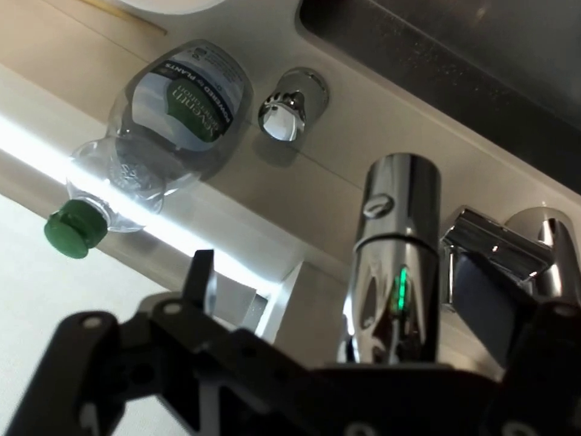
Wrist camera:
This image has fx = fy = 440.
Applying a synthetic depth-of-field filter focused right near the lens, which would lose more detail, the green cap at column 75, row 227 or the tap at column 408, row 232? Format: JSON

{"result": "the green cap"}

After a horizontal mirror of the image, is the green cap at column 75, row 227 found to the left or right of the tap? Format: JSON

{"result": "right"}

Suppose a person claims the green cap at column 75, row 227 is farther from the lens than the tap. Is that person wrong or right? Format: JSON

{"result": "right"}

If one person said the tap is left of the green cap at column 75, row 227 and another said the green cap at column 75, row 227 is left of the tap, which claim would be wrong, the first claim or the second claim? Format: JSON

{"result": "the first claim"}

